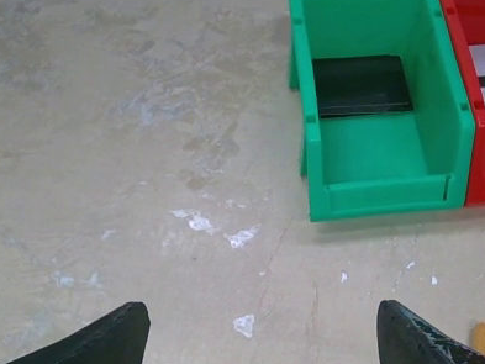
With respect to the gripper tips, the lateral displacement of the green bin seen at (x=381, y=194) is 3.1 inches to the right.
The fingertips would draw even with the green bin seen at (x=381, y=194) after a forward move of 7.1 inches.
